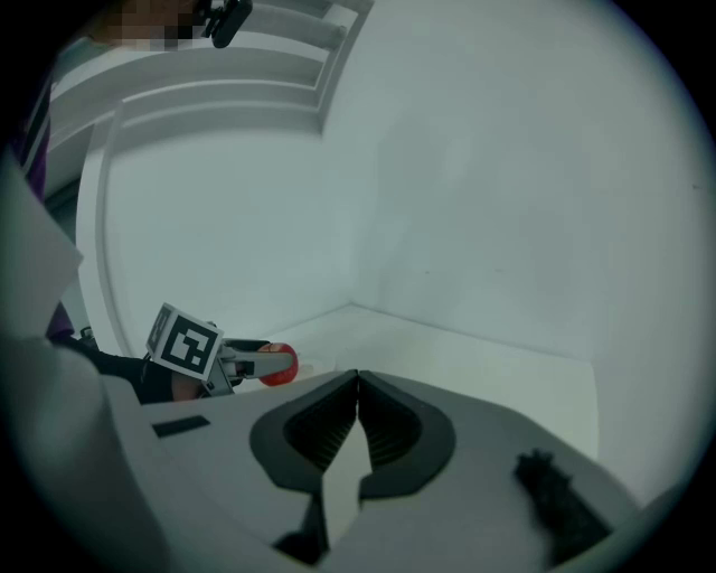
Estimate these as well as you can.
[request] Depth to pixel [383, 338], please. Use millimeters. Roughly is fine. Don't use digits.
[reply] Four hundred forty-seven millimetres
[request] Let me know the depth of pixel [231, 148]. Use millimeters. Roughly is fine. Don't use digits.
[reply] Four hundred thirty-two millimetres
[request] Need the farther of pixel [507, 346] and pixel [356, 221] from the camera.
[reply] Pixel [356, 221]
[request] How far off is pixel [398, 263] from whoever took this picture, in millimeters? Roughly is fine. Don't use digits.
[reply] Five hundred one millimetres
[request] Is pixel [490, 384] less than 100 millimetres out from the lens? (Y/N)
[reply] N
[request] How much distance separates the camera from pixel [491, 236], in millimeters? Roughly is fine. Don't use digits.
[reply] Two hundred eighty-four millimetres
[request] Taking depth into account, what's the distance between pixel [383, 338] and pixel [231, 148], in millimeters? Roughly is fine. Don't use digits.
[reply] Eight hundred fifty-four millimetres
